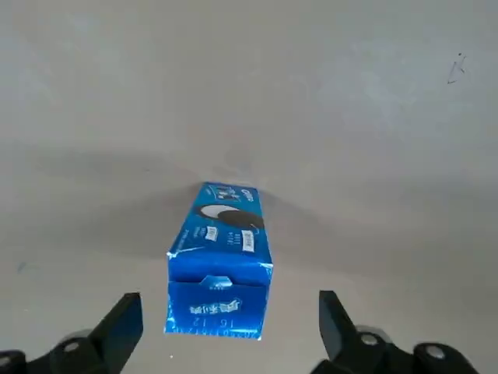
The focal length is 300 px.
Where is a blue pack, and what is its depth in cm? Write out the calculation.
Pixel: (220, 265)
Endpoints: (167, 255), (272, 263)
Apparent size = sqrt((272 - 167)^2 + (263 - 255)^2) = 105 px
Real size: about 6.0 cm
Depth = focal length * real size / apparent size = 300 * 6.0 / 105 = 17.1 cm
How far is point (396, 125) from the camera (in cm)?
32.8
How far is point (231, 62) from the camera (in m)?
0.311
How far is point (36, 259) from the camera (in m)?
0.353
